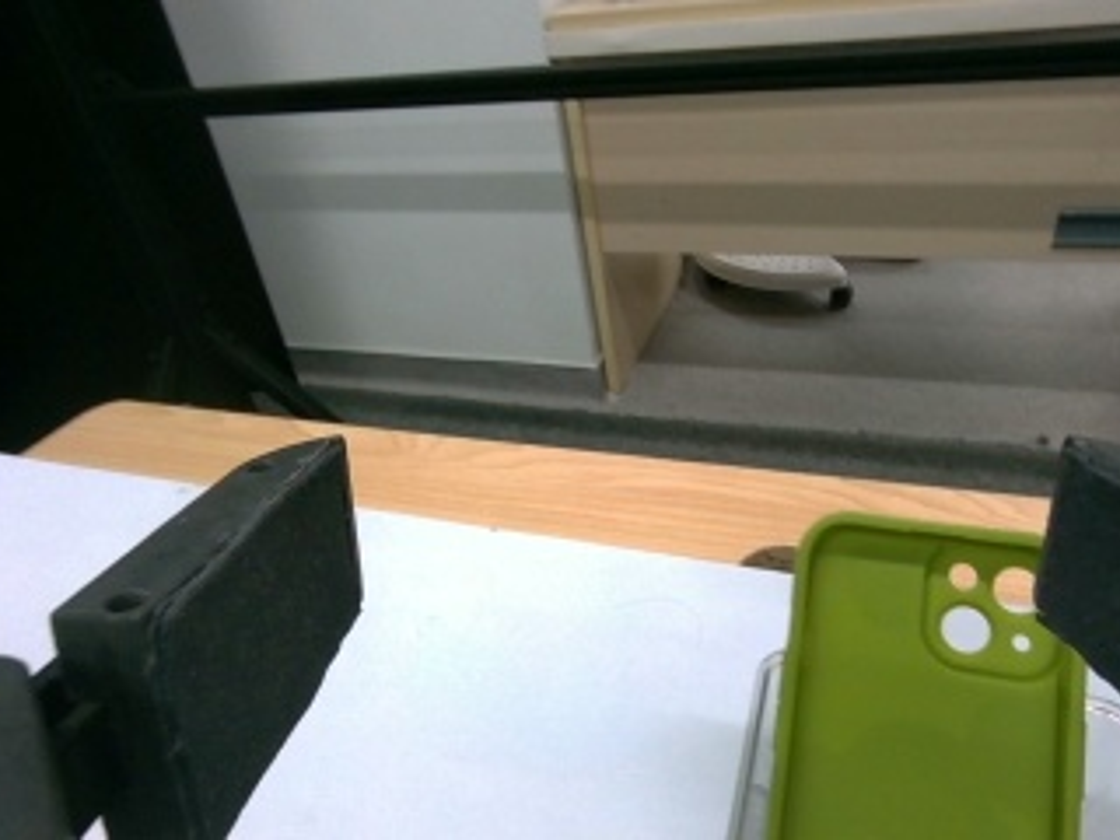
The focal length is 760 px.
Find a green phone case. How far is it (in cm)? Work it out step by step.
Position in the image: (925, 729)
Opposite edges: (785, 677), (1083, 677)
Size in pixels = 1083 − 785 = 298 px
Real size ≈ 7.6 cm
Depth = focal length × real size ÷ size in pixels = 760 × 7.6 ÷ 298 = 19.4 cm
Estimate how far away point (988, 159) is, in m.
1.172
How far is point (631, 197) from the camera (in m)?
1.395
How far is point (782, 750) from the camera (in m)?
0.208
